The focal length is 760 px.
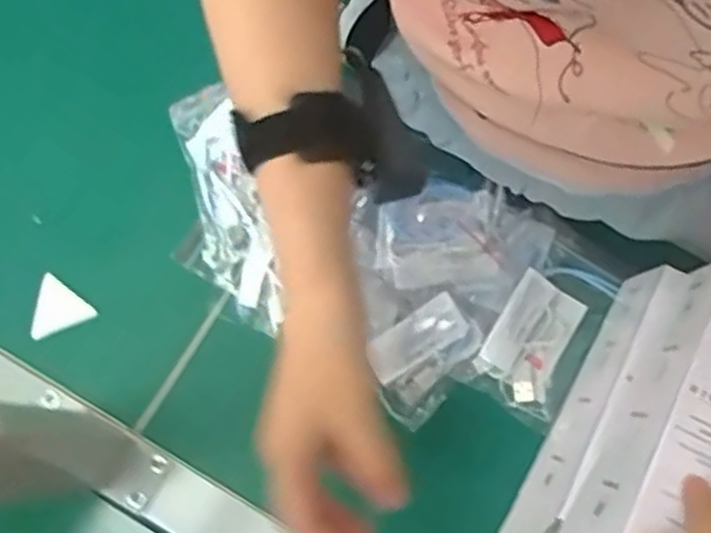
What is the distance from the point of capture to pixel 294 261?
14.30 inches

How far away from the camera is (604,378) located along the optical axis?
0.462m

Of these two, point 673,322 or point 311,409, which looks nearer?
point 311,409

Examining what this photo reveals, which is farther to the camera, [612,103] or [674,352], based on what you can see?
[674,352]

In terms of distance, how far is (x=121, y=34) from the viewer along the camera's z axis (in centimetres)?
107.6

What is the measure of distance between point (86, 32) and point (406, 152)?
76.2 centimetres

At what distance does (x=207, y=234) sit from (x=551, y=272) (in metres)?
0.240

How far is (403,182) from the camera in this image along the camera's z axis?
0.420m

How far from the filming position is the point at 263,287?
20.45 inches

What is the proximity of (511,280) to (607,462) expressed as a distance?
147mm

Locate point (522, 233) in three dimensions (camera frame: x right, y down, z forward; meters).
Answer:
(0.116, -0.023, 0.527)

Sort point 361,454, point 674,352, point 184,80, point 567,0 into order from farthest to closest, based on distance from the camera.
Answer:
point 184,80
point 674,352
point 361,454
point 567,0

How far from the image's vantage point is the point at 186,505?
0.512 meters

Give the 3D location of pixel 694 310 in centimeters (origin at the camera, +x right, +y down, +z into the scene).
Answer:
(17.9, 2.3, 39.7)

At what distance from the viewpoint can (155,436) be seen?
508 mm

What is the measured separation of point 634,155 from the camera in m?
0.349

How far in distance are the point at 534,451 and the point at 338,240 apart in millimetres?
224

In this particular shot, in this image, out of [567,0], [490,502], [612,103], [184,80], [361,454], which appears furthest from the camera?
[184,80]

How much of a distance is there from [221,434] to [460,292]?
0.189 m

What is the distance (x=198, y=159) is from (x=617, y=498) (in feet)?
1.145

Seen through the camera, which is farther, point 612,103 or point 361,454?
point 361,454

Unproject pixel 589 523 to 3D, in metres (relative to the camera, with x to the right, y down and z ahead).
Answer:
(0.123, 0.135, 0.395)

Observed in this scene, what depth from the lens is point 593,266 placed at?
52.2 cm
